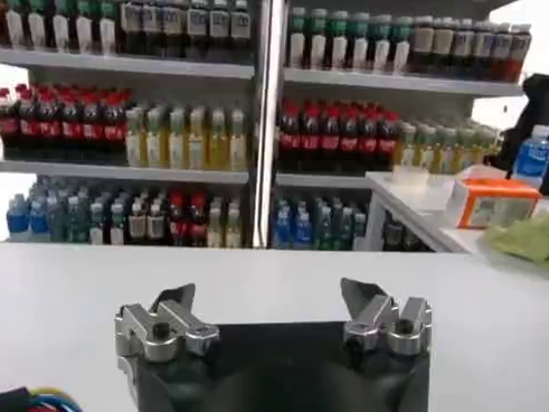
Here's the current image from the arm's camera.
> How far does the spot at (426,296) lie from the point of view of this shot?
0.509 m
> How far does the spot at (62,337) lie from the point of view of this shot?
0.369 m
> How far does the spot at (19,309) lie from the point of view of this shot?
0.405 m
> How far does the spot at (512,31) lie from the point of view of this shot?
1.299 m
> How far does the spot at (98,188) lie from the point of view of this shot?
1.474 m
